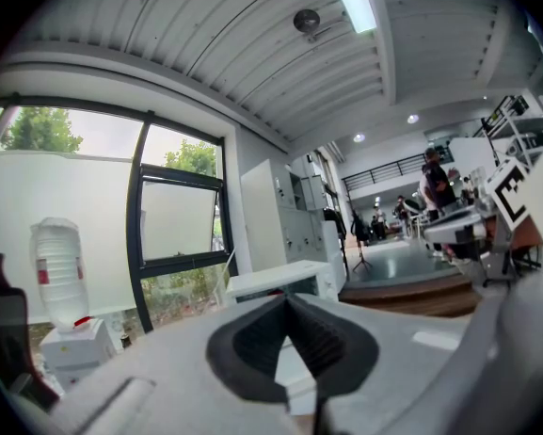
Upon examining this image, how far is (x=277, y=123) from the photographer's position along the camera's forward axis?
1.974 meters

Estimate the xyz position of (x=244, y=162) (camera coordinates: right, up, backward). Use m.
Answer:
(-0.311, 0.624, -1.561)

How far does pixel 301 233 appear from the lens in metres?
1.306

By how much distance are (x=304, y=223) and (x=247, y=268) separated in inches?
28.12

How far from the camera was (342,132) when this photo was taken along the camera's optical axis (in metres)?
1.830

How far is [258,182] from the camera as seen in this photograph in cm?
126.1

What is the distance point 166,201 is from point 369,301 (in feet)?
7.920

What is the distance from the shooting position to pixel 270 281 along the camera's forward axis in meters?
0.468

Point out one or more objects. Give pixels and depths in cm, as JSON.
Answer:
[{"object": "toaster oven", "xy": [277, 279], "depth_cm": 47.3}]

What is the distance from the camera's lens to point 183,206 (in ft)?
4.359

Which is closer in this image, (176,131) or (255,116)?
(176,131)

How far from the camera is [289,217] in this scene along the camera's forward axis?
3.978 feet

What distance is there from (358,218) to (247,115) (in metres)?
2.351

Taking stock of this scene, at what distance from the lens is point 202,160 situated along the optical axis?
5.038 ft

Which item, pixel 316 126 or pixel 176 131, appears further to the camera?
pixel 316 126

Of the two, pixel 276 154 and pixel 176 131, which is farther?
pixel 276 154

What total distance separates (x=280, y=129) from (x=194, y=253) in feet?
6.993

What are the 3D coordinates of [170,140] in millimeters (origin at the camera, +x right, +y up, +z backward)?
(-1067, 815, -1259)
